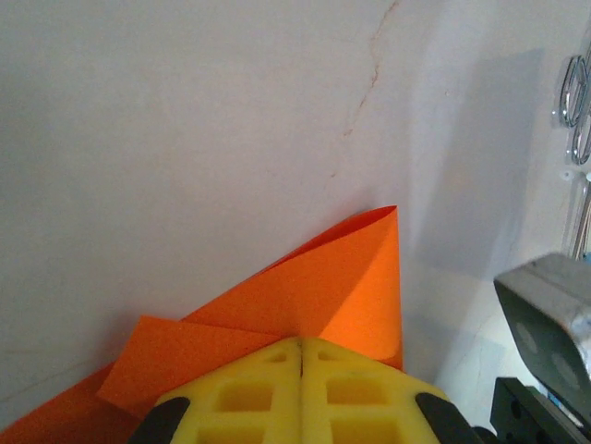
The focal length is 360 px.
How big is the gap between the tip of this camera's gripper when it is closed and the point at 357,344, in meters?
0.022

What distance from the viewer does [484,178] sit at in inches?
6.59

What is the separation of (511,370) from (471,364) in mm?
97

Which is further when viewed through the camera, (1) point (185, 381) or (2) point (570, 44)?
(2) point (570, 44)

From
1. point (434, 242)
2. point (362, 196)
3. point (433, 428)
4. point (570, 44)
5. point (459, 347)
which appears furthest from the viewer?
point (570, 44)

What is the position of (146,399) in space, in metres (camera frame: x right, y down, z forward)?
(-0.027, 0.032, 0.065)

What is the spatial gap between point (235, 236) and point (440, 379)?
0.463 feet

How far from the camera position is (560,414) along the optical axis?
138mm

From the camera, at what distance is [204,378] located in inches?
2.78

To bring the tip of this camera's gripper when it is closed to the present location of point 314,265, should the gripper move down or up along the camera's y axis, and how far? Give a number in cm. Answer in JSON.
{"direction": "up", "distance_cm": 2.4}

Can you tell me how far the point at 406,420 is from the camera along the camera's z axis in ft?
0.187

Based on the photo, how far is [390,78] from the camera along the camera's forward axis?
0.105m

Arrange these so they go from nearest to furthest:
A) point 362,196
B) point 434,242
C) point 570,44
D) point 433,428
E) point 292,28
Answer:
point 433,428 < point 292,28 < point 362,196 < point 434,242 < point 570,44

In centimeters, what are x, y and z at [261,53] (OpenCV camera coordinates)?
(-0.7, -3.4, 7.3)

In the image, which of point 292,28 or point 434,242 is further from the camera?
point 434,242

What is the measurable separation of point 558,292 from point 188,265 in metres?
0.102

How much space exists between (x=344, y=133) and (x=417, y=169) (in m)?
0.041

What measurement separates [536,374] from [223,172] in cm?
12.8

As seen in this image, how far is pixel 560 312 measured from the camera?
0.318ft

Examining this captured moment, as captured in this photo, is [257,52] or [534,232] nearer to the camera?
[257,52]

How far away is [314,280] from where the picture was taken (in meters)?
0.092

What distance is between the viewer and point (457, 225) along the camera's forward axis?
0.154m

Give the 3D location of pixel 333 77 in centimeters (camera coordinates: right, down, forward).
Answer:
(0.9, -3.5, 8.9)

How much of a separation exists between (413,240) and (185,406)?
94 mm

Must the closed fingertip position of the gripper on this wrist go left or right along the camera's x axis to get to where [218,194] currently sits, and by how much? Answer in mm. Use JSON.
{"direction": "left", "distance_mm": 17}

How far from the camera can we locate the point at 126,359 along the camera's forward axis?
6.2cm

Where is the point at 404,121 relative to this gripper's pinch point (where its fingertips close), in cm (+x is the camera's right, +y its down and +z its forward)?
(3.2, -6.6, 2.0)
